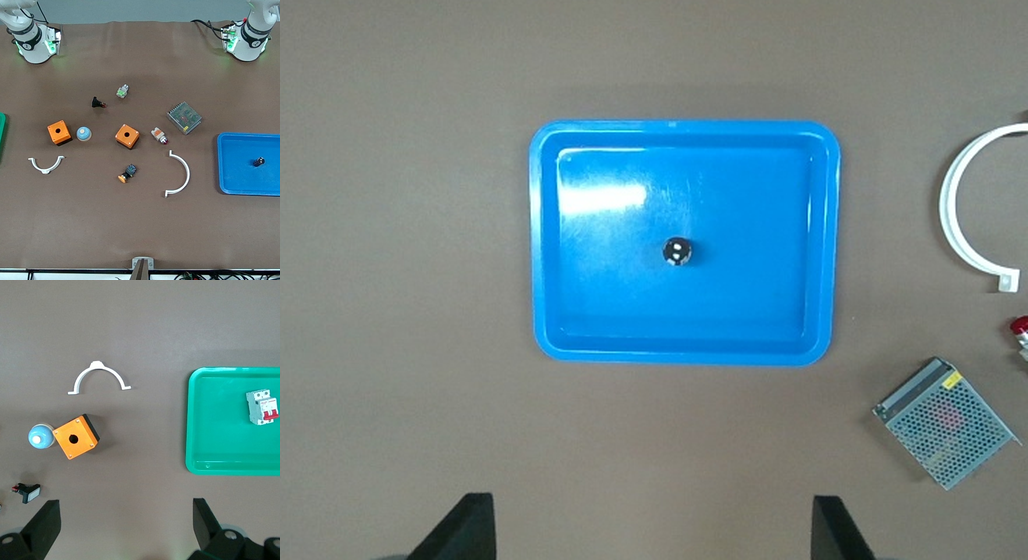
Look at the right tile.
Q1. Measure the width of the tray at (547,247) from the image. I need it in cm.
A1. 33.4 cm

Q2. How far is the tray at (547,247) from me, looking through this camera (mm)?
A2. 611 mm

